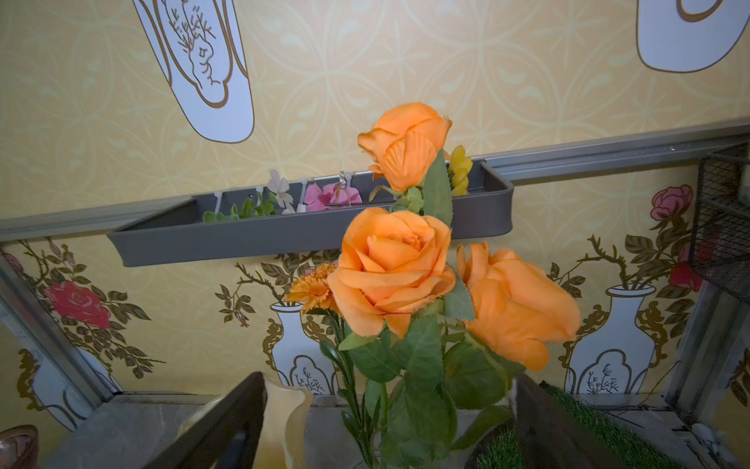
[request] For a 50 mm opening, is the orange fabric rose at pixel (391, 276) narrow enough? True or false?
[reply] false
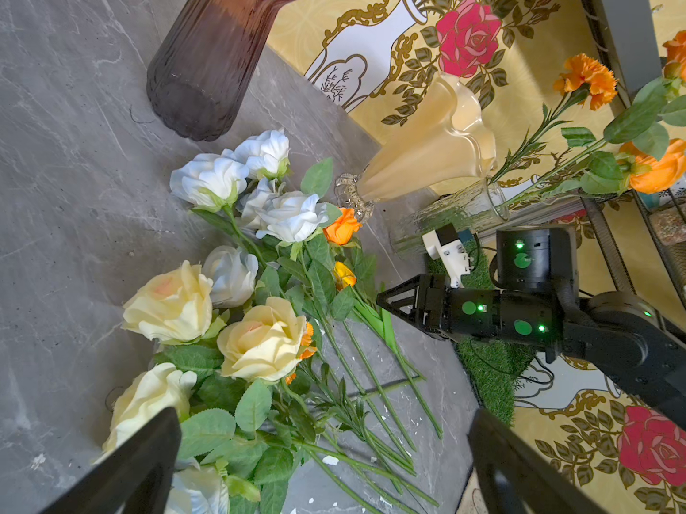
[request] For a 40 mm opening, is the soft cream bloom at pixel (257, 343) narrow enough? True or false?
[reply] false
